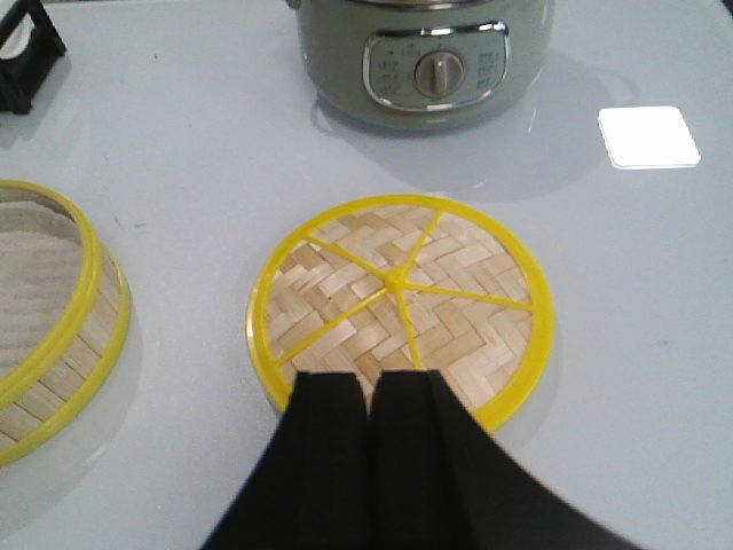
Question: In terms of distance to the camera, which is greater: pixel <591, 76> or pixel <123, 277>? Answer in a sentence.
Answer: Of the pair pixel <591, 76> and pixel <123, 277>, the one farther out is pixel <591, 76>.

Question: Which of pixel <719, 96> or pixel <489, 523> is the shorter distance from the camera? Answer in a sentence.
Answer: Of pixel <719, 96> and pixel <489, 523>, the lower depth value goes to pixel <489, 523>.

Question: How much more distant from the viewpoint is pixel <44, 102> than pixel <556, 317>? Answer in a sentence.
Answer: Behind pixel <556, 317>, at a greater camera distance, sits pixel <44, 102>, by 7.8 inches.

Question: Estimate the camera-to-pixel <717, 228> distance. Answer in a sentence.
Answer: Pixel <717, 228> has a depth from the camera of 18.2 inches.

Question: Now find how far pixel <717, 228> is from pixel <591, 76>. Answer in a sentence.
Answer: A string stretched from pixel <591, 76> to pixel <717, 228> would measure 8.4 inches.

